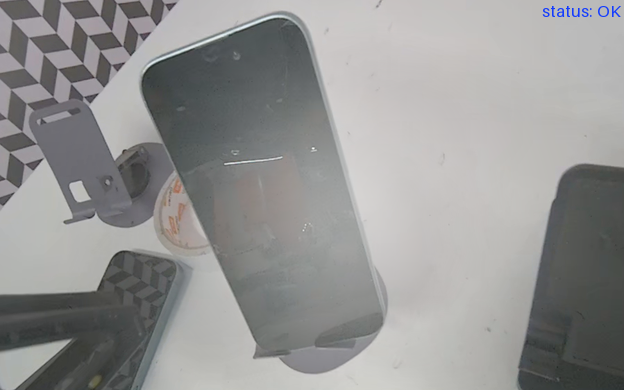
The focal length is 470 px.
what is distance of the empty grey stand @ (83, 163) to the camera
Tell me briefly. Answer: The empty grey stand @ (83, 163) sits about 34.9 centimetres away.
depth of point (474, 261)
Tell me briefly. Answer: I'd say 28.1 centimetres.
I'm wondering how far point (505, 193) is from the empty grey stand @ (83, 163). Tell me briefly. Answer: roughly 29.9 centimetres
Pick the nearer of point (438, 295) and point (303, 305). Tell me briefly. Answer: The nearer one is point (303, 305).
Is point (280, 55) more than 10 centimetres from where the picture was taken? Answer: yes
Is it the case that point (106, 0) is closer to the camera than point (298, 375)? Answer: no
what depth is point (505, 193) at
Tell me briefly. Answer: Somewhere near 29.8 centimetres.
